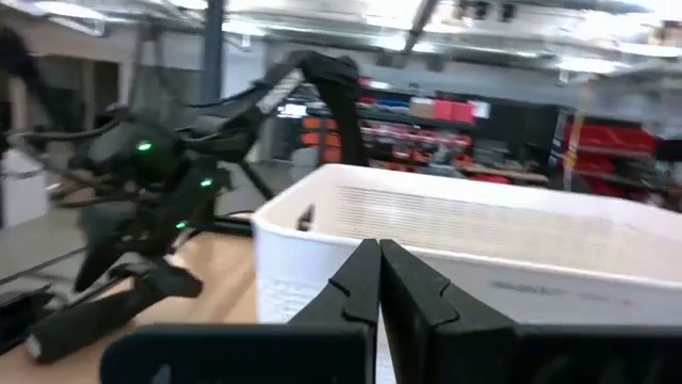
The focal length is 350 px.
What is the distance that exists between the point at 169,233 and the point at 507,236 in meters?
0.399

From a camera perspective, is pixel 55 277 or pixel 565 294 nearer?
pixel 565 294

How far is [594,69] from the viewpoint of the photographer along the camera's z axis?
4206mm

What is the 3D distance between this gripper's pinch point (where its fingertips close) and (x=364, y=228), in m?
0.324

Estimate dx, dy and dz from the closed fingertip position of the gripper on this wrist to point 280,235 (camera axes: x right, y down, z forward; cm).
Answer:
(-3.9, 0.0, 4.8)

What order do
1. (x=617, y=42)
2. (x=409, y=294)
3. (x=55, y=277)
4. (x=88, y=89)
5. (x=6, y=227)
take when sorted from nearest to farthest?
(x=409, y=294) → (x=55, y=277) → (x=6, y=227) → (x=617, y=42) → (x=88, y=89)

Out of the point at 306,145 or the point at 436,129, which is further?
the point at 306,145

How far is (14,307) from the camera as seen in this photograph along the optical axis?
35.8 centimetres

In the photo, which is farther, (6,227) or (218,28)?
(6,227)

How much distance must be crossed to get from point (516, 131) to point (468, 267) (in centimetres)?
448.5

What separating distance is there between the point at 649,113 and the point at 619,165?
109.7cm

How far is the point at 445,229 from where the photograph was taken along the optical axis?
423 millimetres

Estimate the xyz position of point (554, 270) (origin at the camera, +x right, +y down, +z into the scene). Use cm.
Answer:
(8.9, 3.2, 14.4)

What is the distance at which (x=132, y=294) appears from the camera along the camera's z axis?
16.60 inches

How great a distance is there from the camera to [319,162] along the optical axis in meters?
2.641

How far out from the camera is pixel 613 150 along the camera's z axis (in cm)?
361.4

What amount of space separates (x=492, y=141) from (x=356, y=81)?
153.50 inches

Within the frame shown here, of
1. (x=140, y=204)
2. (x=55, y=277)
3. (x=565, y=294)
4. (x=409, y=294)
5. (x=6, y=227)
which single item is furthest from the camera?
(x=6, y=227)

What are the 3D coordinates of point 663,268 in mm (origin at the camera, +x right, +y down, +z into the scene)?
(320, 74, 342)

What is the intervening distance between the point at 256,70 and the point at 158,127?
15.553ft

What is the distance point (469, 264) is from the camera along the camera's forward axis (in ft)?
0.483

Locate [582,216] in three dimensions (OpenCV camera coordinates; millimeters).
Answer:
(282, 26, 403)

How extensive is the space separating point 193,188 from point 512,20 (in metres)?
4.596

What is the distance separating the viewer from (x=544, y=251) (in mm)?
412

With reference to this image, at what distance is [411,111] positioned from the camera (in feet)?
7.493

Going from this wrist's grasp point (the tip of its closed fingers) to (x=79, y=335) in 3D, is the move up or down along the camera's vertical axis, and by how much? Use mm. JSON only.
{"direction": "down", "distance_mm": 130}

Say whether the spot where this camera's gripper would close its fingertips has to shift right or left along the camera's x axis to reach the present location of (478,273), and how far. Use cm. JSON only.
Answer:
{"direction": "right", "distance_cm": 4.8}
